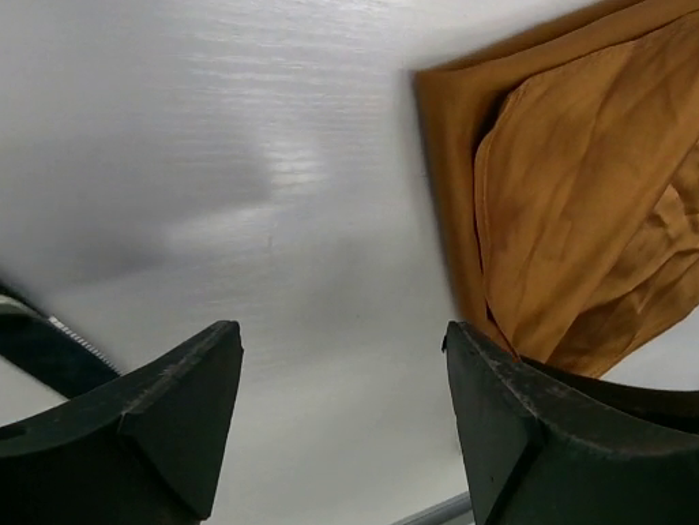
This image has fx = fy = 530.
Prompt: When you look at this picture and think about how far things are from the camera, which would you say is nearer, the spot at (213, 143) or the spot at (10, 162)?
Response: the spot at (10, 162)

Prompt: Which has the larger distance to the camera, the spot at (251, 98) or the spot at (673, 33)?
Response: the spot at (673, 33)

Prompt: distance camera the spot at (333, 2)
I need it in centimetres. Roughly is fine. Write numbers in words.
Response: sixteen centimetres

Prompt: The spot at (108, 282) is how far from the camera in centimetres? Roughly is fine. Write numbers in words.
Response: seventeen centimetres

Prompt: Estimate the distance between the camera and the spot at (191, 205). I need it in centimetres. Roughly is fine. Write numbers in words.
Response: seventeen centimetres

